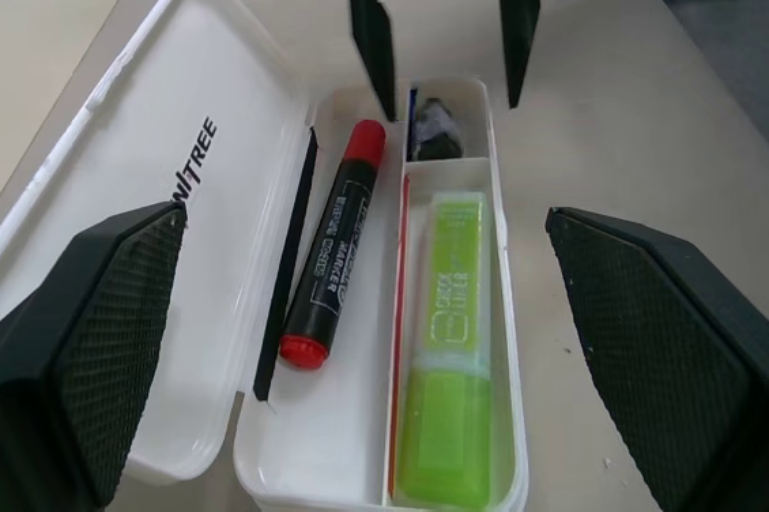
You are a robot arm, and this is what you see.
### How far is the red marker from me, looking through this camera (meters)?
roughly 0.214 metres

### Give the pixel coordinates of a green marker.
(445, 365)

